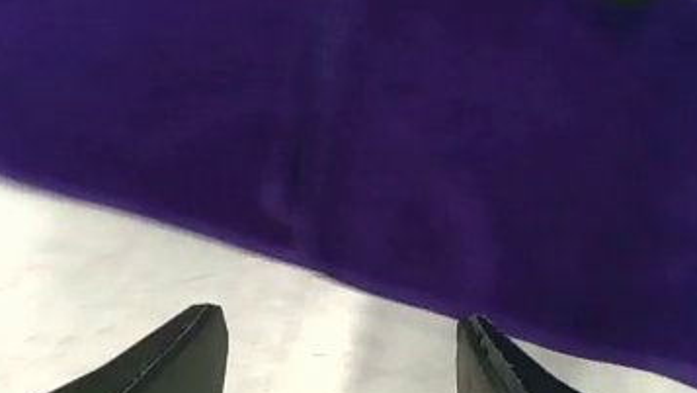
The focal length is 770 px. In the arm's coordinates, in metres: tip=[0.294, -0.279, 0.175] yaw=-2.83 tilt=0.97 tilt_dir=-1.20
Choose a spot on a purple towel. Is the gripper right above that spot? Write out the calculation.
Purple towel: pixel (391, 96)
Going straight down, the gripper lands at: (389, 316)
Offset right in the image ≈ 0.001 m
Offset up in the image ≈ 0.087 m
Image right, in the arm's axes = (cos(yaw), sin(yaw)) = (cos(-2.83), sin(-2.83)) = (-0.952, -0.307)
Image up, in the arm's axes = (-sin(yaw), cos(yaw)) = (0.307, -0.952)
Move = offset right × image right + offset up × image up = 0.001 × (-0.952, -0.307) + 0.087 × (0.307, -0.952) = (0.026, -0.083) m
New position = tip + move = (0.294, -0.279) + (0.026, -0.083) = (0.320, -0.362) m
Distance to move = √(0.026² + (-0.083)²) = 0.087 m
Lined up (within 0.02 m)? 0.087 ≥ 0.02, so no
